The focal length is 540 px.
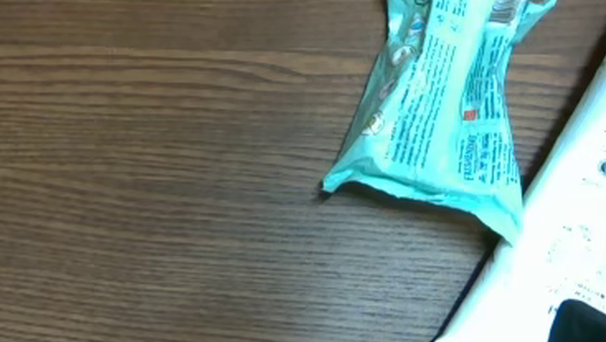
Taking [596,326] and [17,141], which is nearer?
[596,326]

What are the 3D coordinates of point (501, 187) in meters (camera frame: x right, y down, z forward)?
(0.078, 0.006, 0.221)

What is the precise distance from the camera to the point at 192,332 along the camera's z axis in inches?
8.98

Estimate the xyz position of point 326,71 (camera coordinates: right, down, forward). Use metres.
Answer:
(0.011, -0.049, 0.266)

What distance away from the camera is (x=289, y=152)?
25.3 cm

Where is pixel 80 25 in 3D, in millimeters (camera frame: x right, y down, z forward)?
(-119, -77, 272)

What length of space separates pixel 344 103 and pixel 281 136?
1.36 inches

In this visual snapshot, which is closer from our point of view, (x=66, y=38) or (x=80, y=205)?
(x=80, y=205)

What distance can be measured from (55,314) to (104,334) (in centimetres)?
2.4

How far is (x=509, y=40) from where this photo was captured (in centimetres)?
24.2

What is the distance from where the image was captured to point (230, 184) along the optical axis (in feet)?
0.81

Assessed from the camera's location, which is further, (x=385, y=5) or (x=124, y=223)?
(x=385, y=5)

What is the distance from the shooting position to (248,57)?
26.8cm

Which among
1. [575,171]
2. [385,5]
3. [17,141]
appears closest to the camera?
[575,171]

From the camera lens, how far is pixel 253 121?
258mm

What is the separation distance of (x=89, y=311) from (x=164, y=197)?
5.9 centimetres

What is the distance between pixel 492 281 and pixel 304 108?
0.11 m

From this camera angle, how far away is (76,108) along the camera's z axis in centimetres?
25.8

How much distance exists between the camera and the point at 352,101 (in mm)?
262

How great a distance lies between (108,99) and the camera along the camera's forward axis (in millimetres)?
260

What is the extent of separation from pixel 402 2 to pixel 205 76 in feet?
0.34

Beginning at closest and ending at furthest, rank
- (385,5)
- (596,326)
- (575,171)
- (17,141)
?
(596,326) → (575,171) → (17,141) → (385,5)

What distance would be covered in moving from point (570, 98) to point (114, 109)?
0.722 feet
